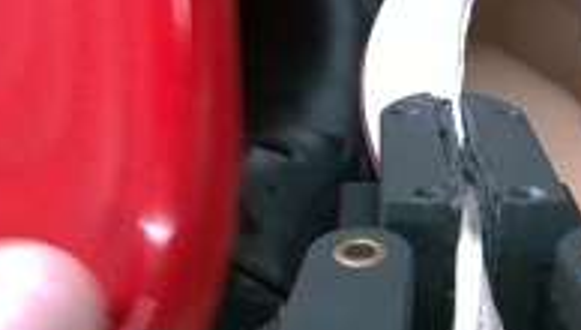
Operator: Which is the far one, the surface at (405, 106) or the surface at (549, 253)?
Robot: The surface at (405, 106)
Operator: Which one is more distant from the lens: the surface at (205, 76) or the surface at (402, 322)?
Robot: The surface at (205, 76)
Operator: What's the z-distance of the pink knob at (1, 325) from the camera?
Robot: About 132 mm
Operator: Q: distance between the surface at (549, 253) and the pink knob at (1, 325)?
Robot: About 102 mm
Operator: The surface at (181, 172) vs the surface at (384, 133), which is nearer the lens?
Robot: The surface at (384, 133)
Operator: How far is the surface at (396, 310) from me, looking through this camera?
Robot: About 65 mm
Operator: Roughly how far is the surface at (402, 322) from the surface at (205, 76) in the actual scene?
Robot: About 99 mm
